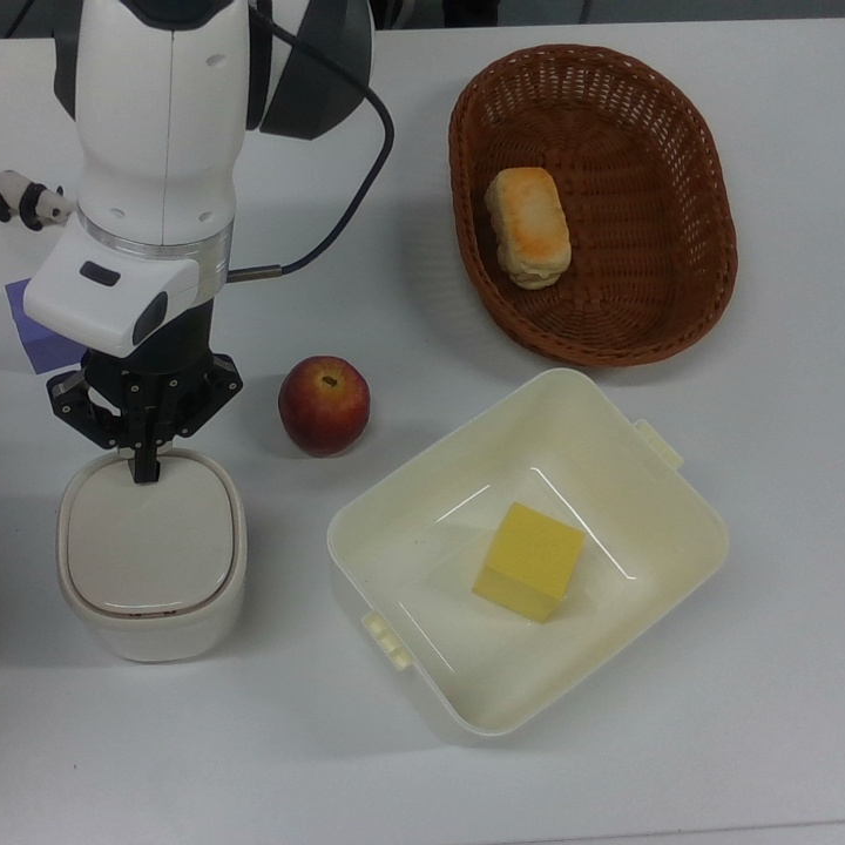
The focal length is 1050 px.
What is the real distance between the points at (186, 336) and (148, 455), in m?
0.134
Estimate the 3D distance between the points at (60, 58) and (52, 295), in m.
0.126
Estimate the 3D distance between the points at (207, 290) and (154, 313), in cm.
4.4
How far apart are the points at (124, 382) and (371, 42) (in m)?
0.249
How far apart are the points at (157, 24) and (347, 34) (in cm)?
14.0
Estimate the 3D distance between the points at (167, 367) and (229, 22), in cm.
21.2
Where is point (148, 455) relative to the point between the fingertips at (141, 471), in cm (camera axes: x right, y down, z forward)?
0.8, -1.2, -2.4
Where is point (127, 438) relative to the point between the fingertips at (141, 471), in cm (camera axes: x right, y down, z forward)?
-0.3, -2.4, -4.7
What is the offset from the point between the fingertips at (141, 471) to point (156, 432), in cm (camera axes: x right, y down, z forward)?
1.6, -2.8, -4.3
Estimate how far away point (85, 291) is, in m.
0.545
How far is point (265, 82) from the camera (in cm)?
58.0
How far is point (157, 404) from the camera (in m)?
0.679
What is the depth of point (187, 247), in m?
0.554
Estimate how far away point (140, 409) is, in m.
0.671
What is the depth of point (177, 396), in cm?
67.2
